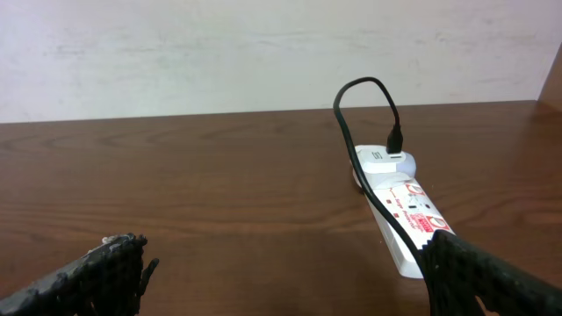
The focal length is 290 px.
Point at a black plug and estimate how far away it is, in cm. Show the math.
Position in the image: (395, 140)
Edge pixels: (393, 152), (397, 124)
Size in pixels = √((397 − 393)² + (152 − 124)²) = 28 px
True size ≈ 3.4 cm
Depth = focal length × true size / size in pixels = 290 × 3.4 / 28 = 35.2 cm
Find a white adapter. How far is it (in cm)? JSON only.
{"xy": [389, 169], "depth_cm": 32.6}
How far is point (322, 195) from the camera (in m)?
0.375
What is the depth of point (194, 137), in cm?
53.5
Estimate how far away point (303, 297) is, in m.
0.256
